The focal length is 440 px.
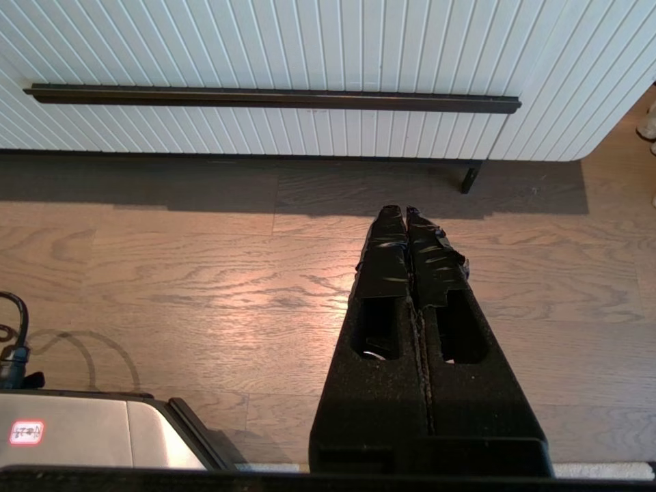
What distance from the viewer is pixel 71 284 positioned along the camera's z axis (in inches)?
29.82

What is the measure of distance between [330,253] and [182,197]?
0.28 meters

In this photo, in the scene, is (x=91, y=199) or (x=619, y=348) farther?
(x=91, y=199)

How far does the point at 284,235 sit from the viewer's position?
76.0 centimetres

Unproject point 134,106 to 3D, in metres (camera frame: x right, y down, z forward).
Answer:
(-0.249, -0.182, 0.591)

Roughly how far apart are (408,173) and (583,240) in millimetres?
320

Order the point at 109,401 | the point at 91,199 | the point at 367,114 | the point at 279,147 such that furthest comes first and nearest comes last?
the point at 91,199 → the point at 279,147 → the point at 367,114 → the point at 109,401

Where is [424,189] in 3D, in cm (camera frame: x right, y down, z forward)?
(17.3, -10.0, 76.9)

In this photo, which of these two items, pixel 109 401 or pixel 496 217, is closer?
pixel 109 401

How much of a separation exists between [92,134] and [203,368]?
0.38m

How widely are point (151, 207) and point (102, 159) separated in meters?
0.14

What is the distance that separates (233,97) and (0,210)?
0.55 meters

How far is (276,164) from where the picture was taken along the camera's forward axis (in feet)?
2.66

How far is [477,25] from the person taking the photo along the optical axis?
0.43m

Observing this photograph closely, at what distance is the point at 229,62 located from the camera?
50.6 centimetres

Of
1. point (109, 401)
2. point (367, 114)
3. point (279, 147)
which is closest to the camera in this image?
point (109, 401)

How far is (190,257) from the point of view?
75.9 cm

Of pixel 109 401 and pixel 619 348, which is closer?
pixel 109 401

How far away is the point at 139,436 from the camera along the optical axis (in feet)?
1.42

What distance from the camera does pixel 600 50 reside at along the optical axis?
1.444 feet

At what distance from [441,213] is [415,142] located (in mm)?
179

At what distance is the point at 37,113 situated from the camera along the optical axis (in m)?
0.62

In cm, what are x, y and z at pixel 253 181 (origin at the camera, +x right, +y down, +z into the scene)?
(-13.2, -11.6, 80.2)
